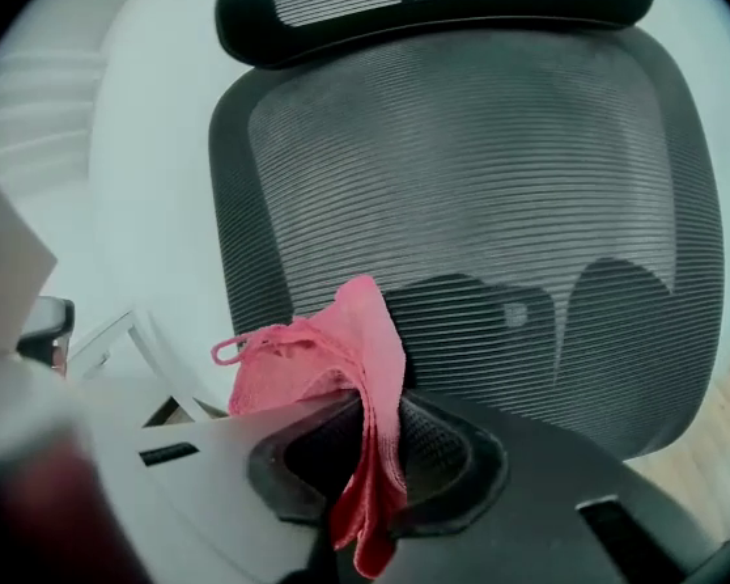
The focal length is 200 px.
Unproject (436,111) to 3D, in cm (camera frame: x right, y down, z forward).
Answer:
(4.5, -12.1, 9.9)

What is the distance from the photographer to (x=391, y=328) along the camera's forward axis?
0.324 feet

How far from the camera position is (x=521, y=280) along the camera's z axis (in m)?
0.10

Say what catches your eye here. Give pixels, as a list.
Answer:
- pink cloth [327,359]

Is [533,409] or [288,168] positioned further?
[288,168]

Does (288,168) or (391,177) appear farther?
(288,168)

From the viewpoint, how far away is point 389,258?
0.13 meters

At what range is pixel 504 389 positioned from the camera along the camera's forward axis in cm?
10.5

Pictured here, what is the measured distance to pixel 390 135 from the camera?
11.5 centimetres

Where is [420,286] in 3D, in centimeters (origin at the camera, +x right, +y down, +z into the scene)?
(3.5, -0.4, 12.1)

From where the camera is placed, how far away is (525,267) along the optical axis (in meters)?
0.10

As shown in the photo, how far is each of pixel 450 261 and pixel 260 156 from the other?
7.60 inches

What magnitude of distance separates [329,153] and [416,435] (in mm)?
189

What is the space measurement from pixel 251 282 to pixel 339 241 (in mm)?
92

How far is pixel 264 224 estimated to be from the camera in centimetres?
16.5

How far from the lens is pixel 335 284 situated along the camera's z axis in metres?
0.14

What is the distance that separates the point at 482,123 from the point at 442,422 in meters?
0.17

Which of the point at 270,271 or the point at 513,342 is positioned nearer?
the point at 513,342
